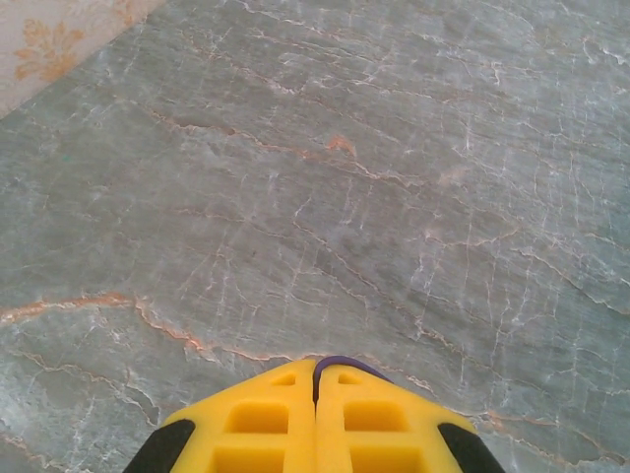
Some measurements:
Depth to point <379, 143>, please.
Roughly 25.4 centimeters.
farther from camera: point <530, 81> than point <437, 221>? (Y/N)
Y
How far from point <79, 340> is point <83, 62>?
roughly 18.3 centimeters
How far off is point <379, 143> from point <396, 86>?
My estimate is 5.1 centimeters.
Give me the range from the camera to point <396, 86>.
Close to 27.3 centimeters.
